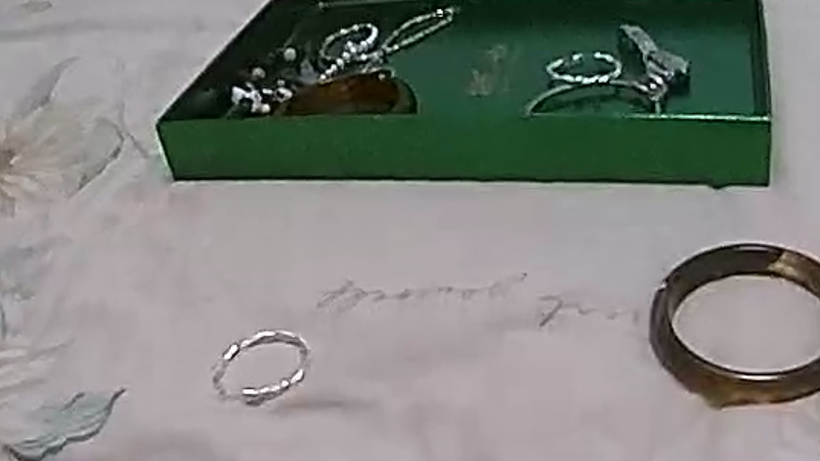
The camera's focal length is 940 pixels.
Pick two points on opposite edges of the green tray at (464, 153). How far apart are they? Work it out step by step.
Actual size ≈ 30.9 cm
Edges: (213, 59), (768, 67)
Size in pixels = √((768 - 213)² + (67 - 59)²) = 555 px
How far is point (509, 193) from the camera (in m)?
0.413
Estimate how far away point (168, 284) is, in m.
0.388
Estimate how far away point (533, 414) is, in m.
0.313
